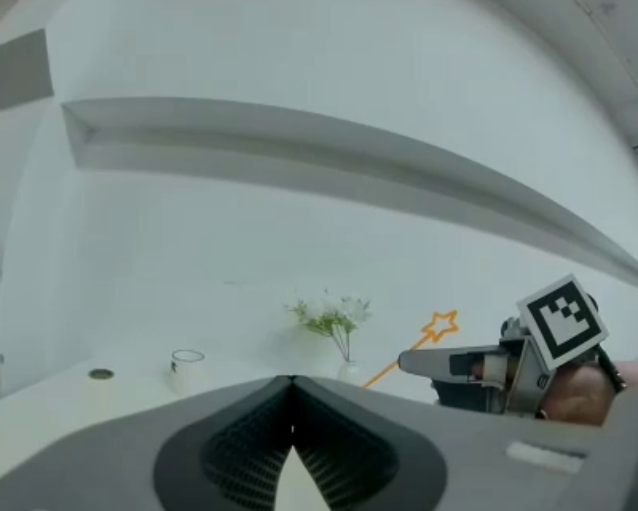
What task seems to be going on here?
A second hand-held gripper seems to be handling an orange stick with a star-shaped end near a small vase.
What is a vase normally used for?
Holding flowers
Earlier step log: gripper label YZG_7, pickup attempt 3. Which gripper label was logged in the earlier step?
YZG_7
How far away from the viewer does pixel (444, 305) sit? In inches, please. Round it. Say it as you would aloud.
thirty inches
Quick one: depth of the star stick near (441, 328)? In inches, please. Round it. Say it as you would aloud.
thirty inches
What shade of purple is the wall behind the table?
It's white, not purple.
